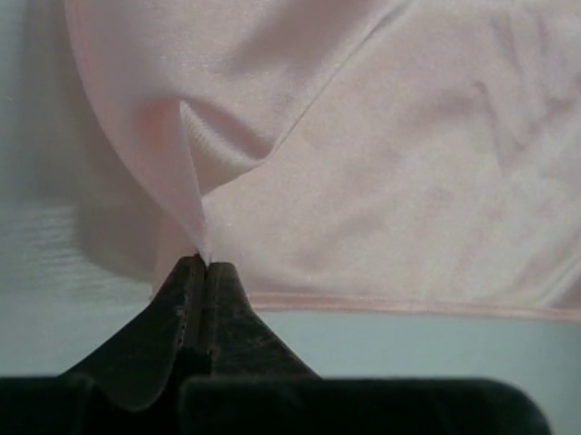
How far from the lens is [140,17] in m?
0.177

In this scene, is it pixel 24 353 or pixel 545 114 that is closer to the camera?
pixel 24 353

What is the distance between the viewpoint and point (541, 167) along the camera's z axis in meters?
0.324

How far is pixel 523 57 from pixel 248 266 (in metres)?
0.169

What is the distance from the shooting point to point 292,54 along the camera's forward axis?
214 mm

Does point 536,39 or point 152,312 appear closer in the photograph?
point 152,312

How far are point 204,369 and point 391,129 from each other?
0.193m

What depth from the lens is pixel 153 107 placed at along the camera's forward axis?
0.615 feet

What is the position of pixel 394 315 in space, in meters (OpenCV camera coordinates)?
(0.048, 0.046, 0.281)

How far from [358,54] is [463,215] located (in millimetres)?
107

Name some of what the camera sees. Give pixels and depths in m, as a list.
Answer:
- cloth (392, 63): 0.246 m

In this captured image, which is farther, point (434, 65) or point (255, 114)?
point (434, 65)

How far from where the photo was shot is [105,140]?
0.180 m

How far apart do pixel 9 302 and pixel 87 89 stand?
70mm

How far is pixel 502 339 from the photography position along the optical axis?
0.344 metres

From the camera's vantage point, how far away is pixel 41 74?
16.3cm

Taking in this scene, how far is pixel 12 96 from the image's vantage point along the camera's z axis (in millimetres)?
160

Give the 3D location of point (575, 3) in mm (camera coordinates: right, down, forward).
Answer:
(139, -105, 298)
